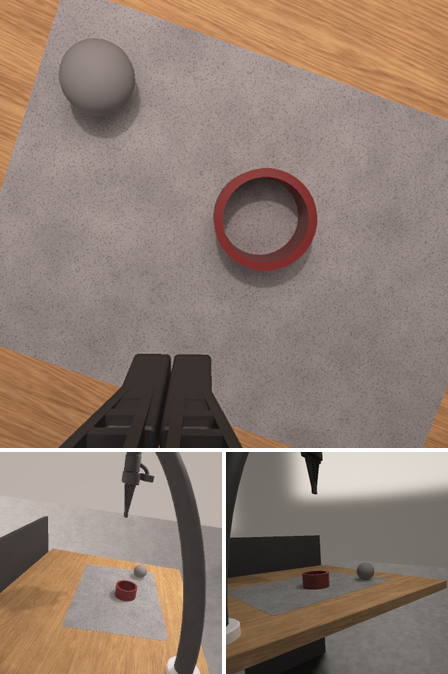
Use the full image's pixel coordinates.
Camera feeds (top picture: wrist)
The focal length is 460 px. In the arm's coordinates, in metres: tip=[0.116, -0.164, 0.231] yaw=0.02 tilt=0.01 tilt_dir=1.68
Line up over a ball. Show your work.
Ball: pixel (96, 77)
Going straight down, the gripper lands at: (197, 242)
Error right in the picture ≈ -0.083 m
Error up in the picture ≈ 0.146 m
Picture right, in the arm's axes = (cos(yaw), sin(yaw)) = (cos(0.02), sin(0.02)) = (1.000, 0.020)
Picture up, in the arm's axes = (-sin(yaw), cos(yaw)) = (-0.020, 1.000)
Move = error right · picture right + error up · picture up = -0.083 · (1.000, 0.020) + 0.146 · (-0.020, 1.000) = (-0.086, 0.144) m
Target = tip + move = (0.116, -0.164) + (-0.086, 0.144) = (0.030, -0.020) m
Length of the move = √((-0.086)² + 0.144²) = 0.168 m
Lined up to begin with (within 0.02 m)? 0.168 ≥ 0.02, so no
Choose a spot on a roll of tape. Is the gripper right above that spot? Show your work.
Roll of tape: pixel (296, 238)
Going straight down, the gripper lands at: (197, 242)
Error right in the picture ≈ 0.094 m
Error up in the picture ≈ 0.007 m
Picture right, in the arm's axes = (cos(yaw), sin(yaw)) = (cos(0.02), sin(0.02)) = (1.000, 0.020)
Picture up, in the arm's axes = (-sin(yaw), cos(yaw)) = (-0.020, 1.000)
Move = error right · picture right + error up · picture up = 0.094 · (1.000, 0.020) + 0.007 · (-0.020, 1.000) = (0.094, 0.009) m
Target = tip + move = (0.116, -0.164) + (0.094, 0.009) = (0.210, -0.155) m
Length of the move = √(0.094² + 0.009²) = 0.094 m
Lined up (within 0.02 m)? 0.094 ≥ 0.02, so no
